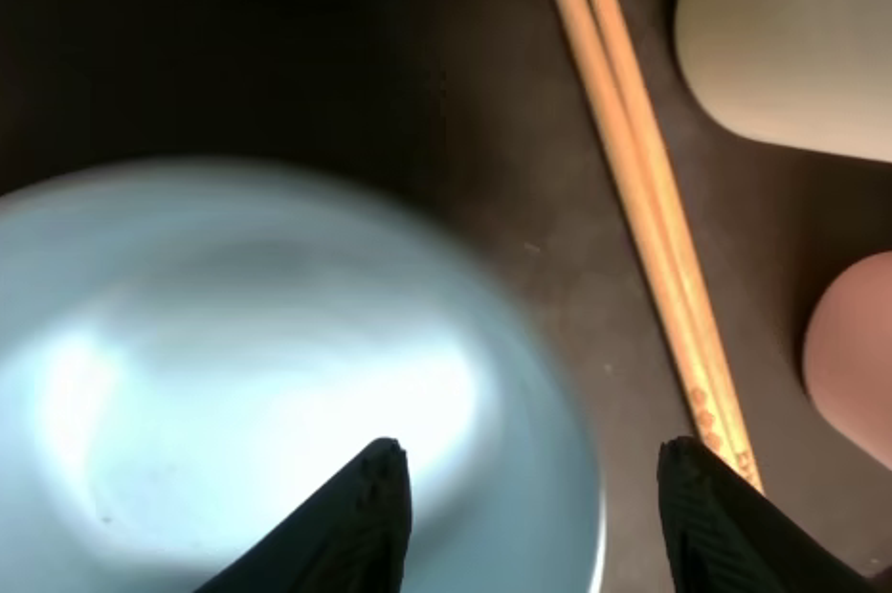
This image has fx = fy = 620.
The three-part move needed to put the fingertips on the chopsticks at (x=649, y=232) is 31 mm right, 8 mm up and 70 mm forward.
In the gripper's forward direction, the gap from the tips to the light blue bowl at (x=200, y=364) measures 35 mm.
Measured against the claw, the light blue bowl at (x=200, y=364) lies left.
